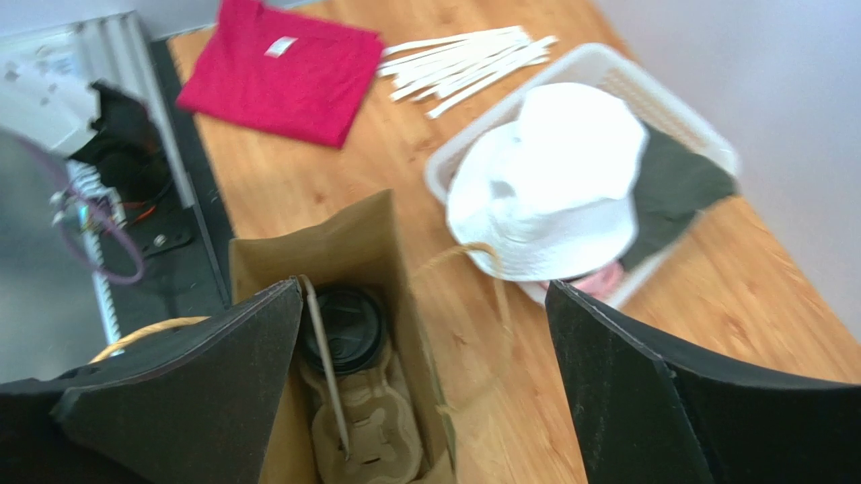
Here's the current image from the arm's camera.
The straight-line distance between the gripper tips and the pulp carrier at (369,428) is 38 cm.
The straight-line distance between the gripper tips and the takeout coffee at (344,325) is 30 cm.
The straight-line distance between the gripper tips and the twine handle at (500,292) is 43 cm.
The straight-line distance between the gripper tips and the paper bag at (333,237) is 20 cm.
